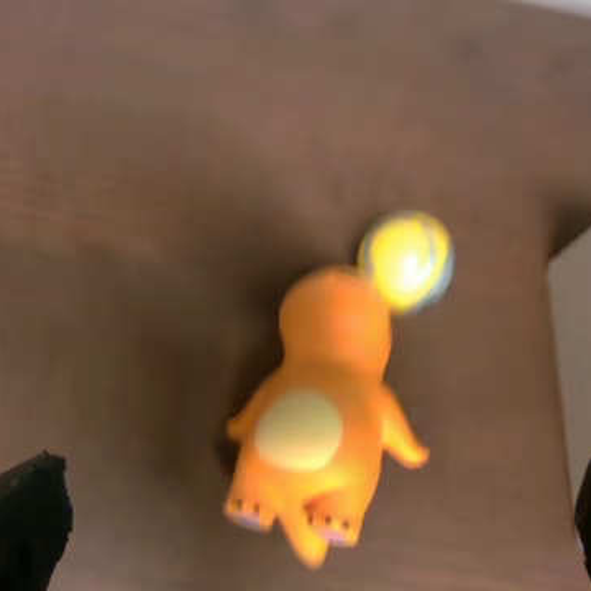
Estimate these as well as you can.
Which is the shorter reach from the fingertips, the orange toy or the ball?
the orange toy
